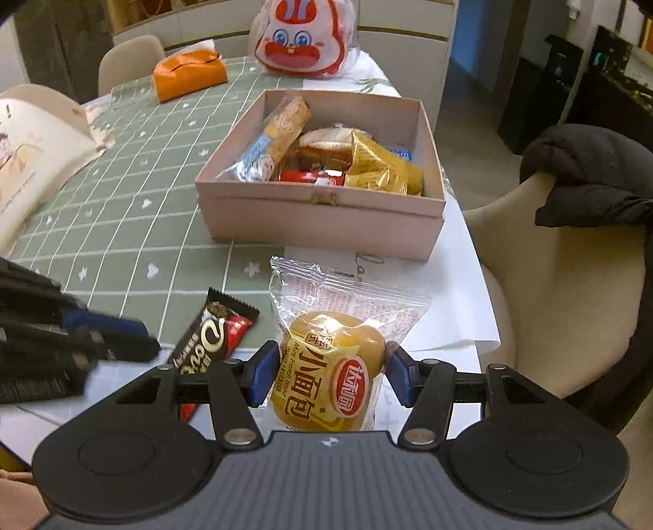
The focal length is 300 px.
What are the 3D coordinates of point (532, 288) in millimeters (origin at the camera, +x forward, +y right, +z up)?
(526, 415, -26)

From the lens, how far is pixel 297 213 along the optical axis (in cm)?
23.3

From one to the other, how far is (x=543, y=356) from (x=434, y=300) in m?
0.415

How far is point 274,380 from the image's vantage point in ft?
0.366

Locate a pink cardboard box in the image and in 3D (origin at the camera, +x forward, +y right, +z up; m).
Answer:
(322,212), at (0.229, -0.006, 0.048)

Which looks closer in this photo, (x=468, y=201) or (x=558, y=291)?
(x=558, y=291)

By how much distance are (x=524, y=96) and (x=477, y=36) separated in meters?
1.628

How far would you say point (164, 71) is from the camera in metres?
0.443

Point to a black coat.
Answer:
[591, 175]

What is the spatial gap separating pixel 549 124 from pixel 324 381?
7.836 feet

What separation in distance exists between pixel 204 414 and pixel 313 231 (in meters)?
0.164

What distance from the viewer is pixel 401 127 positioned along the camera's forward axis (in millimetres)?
337

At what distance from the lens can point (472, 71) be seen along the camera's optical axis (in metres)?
2.614

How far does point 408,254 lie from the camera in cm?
25.2

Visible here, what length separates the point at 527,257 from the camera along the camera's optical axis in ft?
1.756

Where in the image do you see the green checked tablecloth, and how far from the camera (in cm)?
(135, 212), 29.5 cm

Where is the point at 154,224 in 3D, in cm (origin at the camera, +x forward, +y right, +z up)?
(28.2, -18.7, 5.4)

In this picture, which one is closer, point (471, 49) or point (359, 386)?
point (359, 386)

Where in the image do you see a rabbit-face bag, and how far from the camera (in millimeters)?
[304,39], 446 millimeters

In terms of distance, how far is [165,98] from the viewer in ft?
1.563

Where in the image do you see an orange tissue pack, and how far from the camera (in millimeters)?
(189, 77), 471 millimeters

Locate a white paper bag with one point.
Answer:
[36, 150]

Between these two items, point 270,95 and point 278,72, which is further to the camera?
point 278,72
